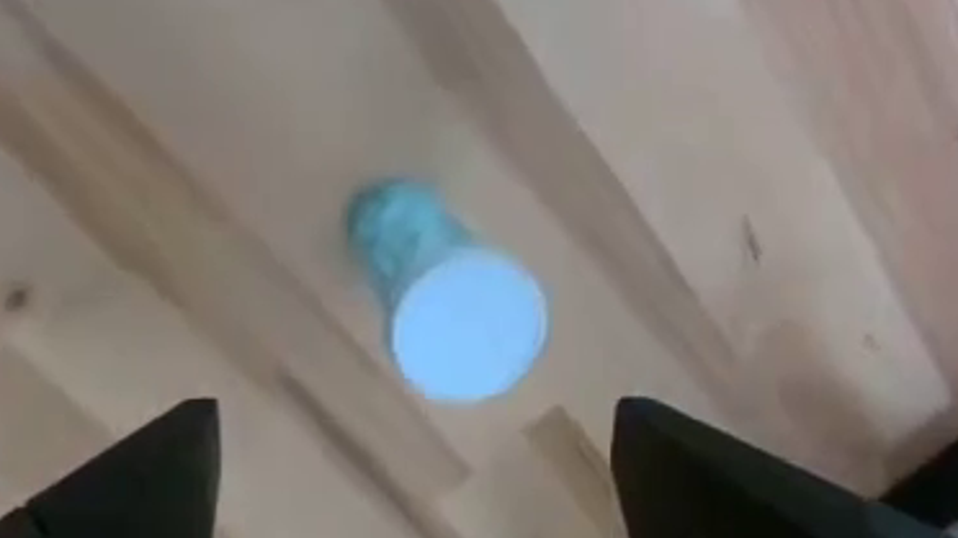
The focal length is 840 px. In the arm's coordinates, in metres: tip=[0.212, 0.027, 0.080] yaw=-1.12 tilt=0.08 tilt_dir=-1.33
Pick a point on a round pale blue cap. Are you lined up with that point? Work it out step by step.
Round pale blue cap: at (469, 320)
Going straight down, the gripper lands at: (411, 342)
Gap right in the picture ≈ 0.010 m
Gap up in the picture ≈ 0.003 m
Picture right, in the arm's axes = (cos(yaw), sin(yaw)) = (cos(-1.12), sin(-1.12)) = (0.436, -0.900)
Picture up, in the arm's axes = (-sin(yaw), cos(yaw)) = (0.900, 0.436)
Move = gap right × picture right + gap up × picture up = 0.010 × (0.436, -0.900) + 0.003 × (0.900, 0.436) = (0.007, -0.008) m
Goal = tip + move = (0.212, 0.027) + (0.007, -0.008) = (0.219, 0.019) m
Length of the move = √(0.007² + (-0.008)²) = 0.011 m
Lined up (within 0.02 m)? 0.011 < 0.02, so yes
